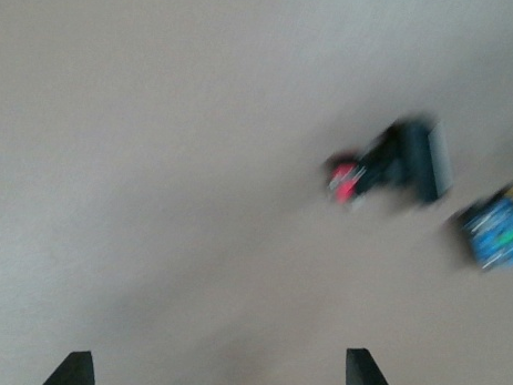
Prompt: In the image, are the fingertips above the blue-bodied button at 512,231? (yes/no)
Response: no

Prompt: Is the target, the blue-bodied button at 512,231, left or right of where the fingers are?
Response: right

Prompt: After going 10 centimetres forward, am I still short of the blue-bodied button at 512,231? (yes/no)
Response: no

